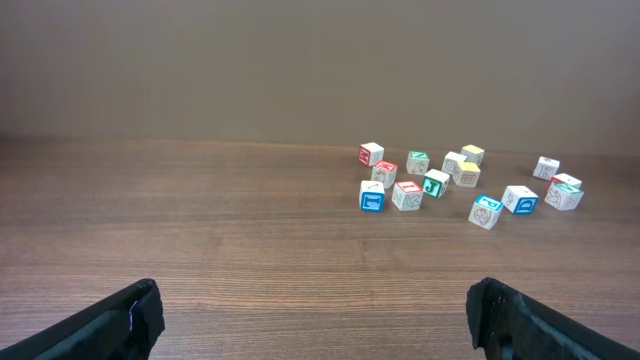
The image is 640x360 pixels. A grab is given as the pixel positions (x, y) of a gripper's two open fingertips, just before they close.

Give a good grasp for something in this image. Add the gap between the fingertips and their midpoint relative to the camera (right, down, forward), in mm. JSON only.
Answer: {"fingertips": [[468, 222], [501, 214]], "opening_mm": 58, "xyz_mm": [220, 50, 432]}

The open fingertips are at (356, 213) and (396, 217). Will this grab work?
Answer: No

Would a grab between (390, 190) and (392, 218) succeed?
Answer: No

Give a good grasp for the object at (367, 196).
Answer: [[351, 199], [388, 202]]

